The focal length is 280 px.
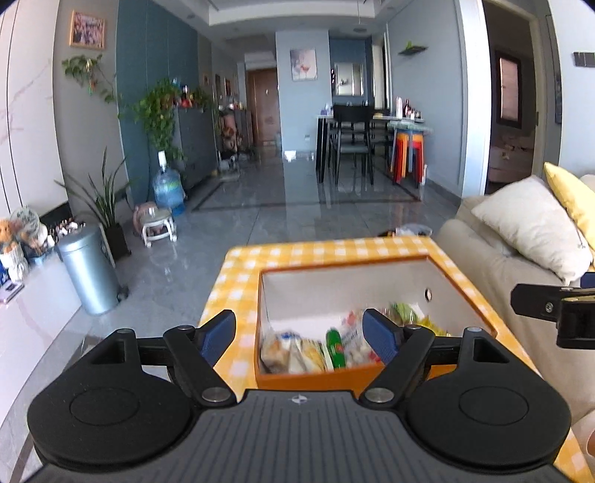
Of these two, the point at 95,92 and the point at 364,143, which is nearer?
the point at 95,92

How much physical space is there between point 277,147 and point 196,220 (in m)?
3.73

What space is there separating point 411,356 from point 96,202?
5.993 ft

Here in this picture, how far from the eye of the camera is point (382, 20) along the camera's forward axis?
3010mm

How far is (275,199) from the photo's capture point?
2.50 meters

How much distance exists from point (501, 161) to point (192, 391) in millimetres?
3690

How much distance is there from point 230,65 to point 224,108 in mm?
1113

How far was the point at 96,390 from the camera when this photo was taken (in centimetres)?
5.0

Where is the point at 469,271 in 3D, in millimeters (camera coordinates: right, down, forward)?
(526, 69, 742)

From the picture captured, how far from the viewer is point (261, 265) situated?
2.177 feet

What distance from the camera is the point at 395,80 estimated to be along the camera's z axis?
3262 millimetres

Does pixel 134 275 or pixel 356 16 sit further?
pixel 356 16

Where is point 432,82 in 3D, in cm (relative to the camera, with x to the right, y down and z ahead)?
(139.7, -175.0, 228.9)

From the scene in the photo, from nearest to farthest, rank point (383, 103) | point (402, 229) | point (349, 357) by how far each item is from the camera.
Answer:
point (349, 357)
point (402, 229)
point (383, 103)

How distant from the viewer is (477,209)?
2.395 feet

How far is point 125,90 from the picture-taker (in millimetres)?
1742

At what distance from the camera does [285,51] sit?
156.38 inches

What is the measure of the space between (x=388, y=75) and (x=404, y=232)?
3.61m

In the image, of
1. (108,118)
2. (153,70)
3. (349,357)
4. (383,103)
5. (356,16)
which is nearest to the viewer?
(349,357)

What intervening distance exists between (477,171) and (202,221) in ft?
7.82

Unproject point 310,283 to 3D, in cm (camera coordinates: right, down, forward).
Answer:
(1.9, 5.7, 45.0)

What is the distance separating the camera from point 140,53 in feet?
5.96

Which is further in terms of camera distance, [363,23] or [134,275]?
[363,23]
